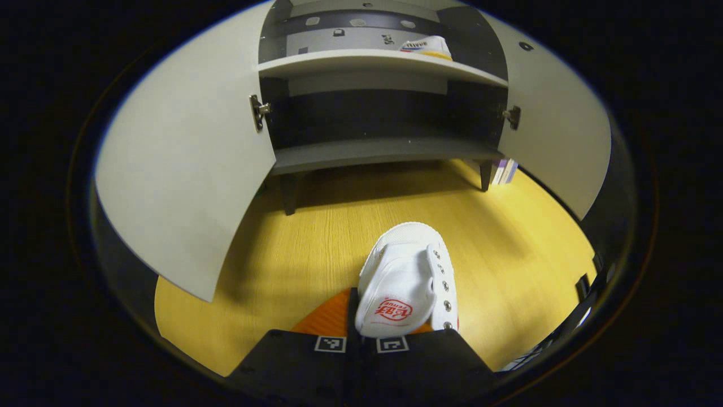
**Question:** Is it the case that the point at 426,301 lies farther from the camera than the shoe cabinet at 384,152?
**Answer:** no

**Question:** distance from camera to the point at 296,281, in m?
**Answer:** approx. 0.233 m

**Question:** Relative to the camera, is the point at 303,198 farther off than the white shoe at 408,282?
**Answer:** yes

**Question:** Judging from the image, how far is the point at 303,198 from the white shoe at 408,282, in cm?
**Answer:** approx. 32.8 cm

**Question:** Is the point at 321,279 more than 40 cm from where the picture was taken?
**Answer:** no

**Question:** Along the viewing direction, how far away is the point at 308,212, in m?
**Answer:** approx. 0.350 m

